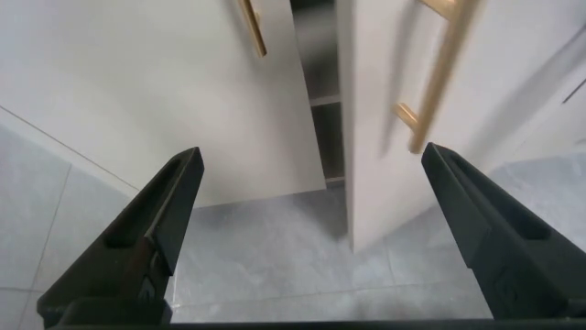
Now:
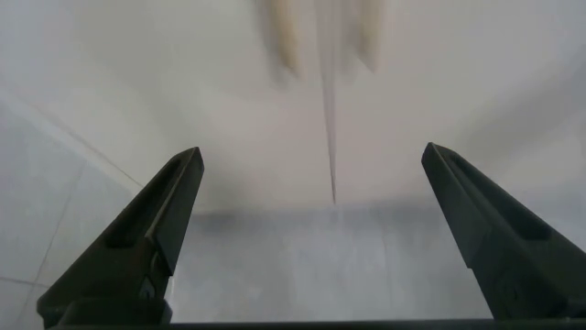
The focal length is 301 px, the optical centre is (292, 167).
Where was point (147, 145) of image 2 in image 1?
[131, 144]
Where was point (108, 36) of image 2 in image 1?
[70, 34]
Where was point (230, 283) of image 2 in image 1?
[232, 275]
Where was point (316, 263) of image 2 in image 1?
[315, 247]
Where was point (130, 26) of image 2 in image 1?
[90, 21]
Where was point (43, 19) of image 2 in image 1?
[0, 22]
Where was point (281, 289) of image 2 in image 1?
[283, 276]
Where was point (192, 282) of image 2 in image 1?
[195, 277]
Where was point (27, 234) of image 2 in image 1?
[21, 242]
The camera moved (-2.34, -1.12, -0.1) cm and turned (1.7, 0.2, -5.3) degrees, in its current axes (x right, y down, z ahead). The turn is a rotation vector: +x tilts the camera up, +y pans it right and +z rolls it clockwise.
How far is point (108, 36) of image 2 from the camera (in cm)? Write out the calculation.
Same point in image 1: (70, 34)
Lens distortion: small
Corrected for the turn = (70, 34) rotated by (-1.7, -0.2, 5.3) degrees = (84, 25)
Disparity in x = 84 − 108 = -24 px
Pixels from centre = 84 − 292 = -208 px
Depth = (focal length × move right − pixels from centre × move ahead) ÷ disparity = (301 × (-2.34) − (-208) × (-0.1)) ÷ (-24) = (-704.34 − 20.8) ÷ (-24) = -725.14 ÷ (-24) = 30.2 cm
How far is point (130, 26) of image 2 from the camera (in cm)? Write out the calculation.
Same point in image 1: (90, 21)
Lens distortion: small
Corrected for the turn = (90, 21) rotated by (-1.7, -0.2, 5.3) degrees = (105, 14)
Disparity in x = 105 − 130 = -25 px
Pixels from centre = 105 − 292 = -187 px
Depth = (focal length × move right − pixels from centre × move ahead) ÷ disparity = (301 × (-2.34) − (-187) × (-0.1)) ÷ (-25) = (-704.34 − 18.7) ÷ (-25) = -723.04 ÷ (-25) = 28.9 cm
